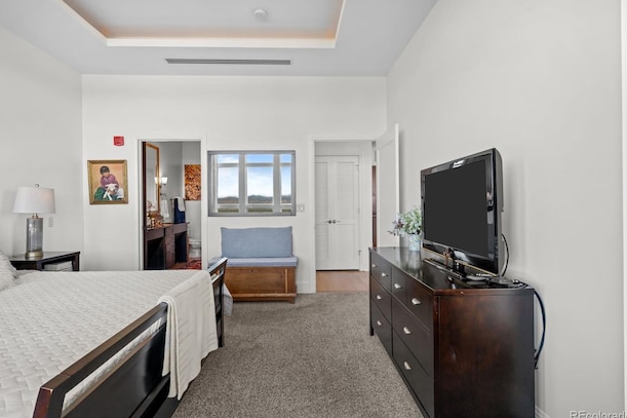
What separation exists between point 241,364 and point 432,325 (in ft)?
5.00

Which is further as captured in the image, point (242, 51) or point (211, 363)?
point (242, 51)

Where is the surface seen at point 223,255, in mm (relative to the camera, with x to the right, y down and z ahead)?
(-1193, 607, 4154)

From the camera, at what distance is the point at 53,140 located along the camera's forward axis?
3.66 metres

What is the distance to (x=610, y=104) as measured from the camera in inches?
49.1

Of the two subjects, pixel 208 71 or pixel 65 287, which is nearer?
pixel 65 287

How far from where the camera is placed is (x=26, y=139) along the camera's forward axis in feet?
10.6

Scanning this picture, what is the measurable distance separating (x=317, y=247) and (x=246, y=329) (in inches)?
112

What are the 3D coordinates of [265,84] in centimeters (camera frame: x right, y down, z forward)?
(-66, -168, 425)

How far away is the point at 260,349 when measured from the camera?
2.63m

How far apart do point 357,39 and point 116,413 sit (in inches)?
138

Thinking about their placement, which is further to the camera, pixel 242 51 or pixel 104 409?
pixel 242 51

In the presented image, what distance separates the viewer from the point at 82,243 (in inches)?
164

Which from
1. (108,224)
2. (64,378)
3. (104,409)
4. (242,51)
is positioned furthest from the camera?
(108,224)

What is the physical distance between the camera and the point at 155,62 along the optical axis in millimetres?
3761

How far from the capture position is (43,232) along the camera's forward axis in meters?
3.50

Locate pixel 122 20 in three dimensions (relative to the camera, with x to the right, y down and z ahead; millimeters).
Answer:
(-1930, -1909, 3136)

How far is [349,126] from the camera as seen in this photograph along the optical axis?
14.3 ft

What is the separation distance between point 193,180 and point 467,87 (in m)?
5.82

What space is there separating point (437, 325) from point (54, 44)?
14.7 feet

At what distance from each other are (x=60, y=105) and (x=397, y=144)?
13.1 feet

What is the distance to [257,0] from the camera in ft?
9.35

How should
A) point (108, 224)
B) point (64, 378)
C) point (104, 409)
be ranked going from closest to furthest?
point (64, 378)
point (104, 409)
point (108, 224)
